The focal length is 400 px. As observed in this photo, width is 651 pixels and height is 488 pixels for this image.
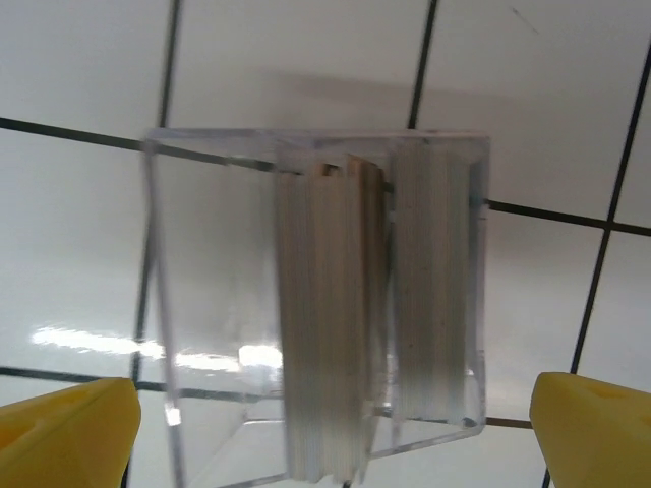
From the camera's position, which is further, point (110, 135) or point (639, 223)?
point (639, 223)

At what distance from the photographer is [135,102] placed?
156 millimetres

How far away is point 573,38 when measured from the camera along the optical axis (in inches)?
6.66

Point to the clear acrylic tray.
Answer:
(204, 255)

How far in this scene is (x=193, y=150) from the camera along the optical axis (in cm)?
16.1

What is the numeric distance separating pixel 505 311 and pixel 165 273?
5.92 inches

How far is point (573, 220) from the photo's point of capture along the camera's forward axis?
0.180m

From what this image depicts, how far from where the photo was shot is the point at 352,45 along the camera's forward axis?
161 millimetres

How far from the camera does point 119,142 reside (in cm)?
15.8

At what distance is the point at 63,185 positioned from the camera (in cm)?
15.8

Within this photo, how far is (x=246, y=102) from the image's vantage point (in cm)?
16.0

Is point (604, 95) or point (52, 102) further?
point (604, 95)

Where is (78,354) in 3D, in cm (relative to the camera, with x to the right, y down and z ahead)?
(-10.3, 4.4, 16.7)

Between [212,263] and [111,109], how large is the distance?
0.072 metres

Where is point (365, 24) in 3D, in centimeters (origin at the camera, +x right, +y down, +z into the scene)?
(1.6, -9.0, 16.1)

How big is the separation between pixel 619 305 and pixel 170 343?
0.206 m

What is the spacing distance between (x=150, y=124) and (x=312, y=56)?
70 mm

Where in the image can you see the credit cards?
[326,306]

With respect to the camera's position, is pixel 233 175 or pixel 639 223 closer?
pixel 233 175
